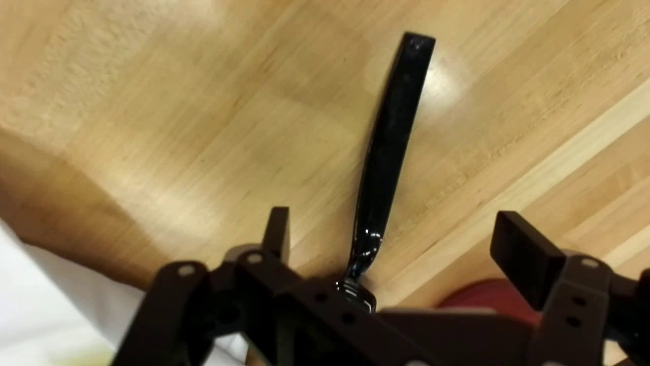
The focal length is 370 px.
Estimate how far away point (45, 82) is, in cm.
16.2
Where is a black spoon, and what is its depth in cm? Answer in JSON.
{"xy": [386, 157], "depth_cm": 19.9}
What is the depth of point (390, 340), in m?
0.07
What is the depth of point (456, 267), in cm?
27.5
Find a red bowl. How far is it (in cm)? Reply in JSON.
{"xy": [483, 295], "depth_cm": 27.6}
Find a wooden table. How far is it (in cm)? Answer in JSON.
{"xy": [229, 127], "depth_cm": 18.8}
